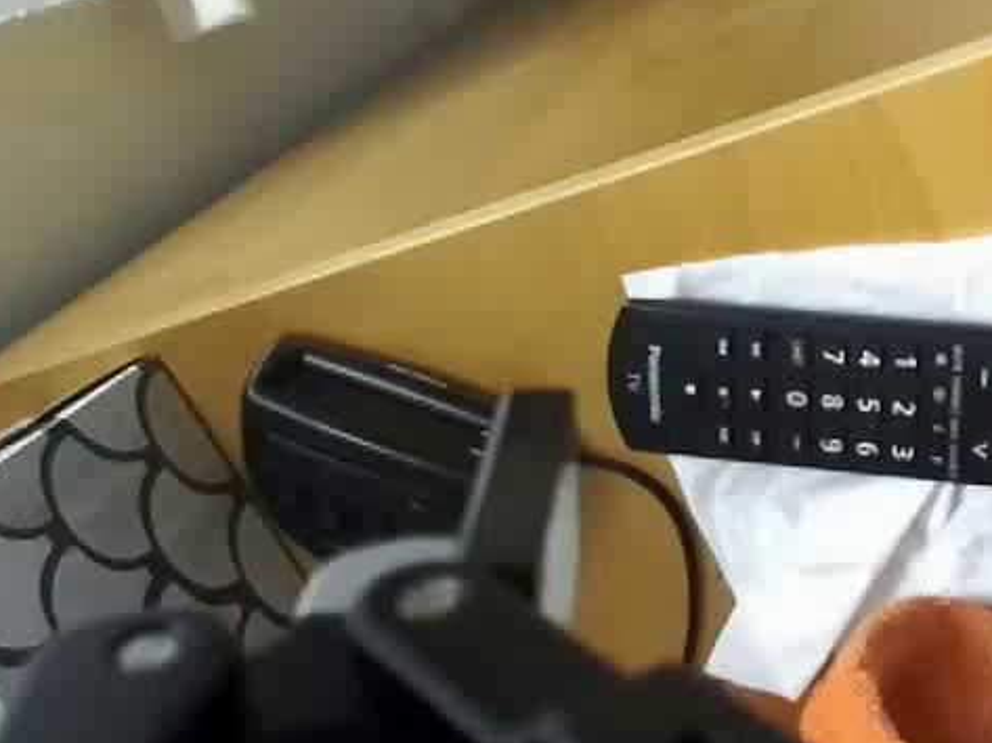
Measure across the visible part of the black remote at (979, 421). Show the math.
True size ≈ 4.9 cm
Edge pixels: (974, 484), (988, 325)
Apparent size = √((988 − 974)² + (484 − 325)²) = 160 px
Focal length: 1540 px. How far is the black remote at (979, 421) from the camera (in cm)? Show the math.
Distance from the camera = focal length × true size ÷ apparent size = 1540 × 4.9 ÷ 160 = 47.2 cm
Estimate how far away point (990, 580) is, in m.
0.478
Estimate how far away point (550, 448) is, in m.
0.142
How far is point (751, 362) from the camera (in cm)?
45.9
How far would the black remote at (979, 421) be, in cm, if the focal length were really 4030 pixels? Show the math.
Distance from the camera = focal length × true size ÷ apparent size = 4030 × 4.9 ÷ 160 = 123.4 cm
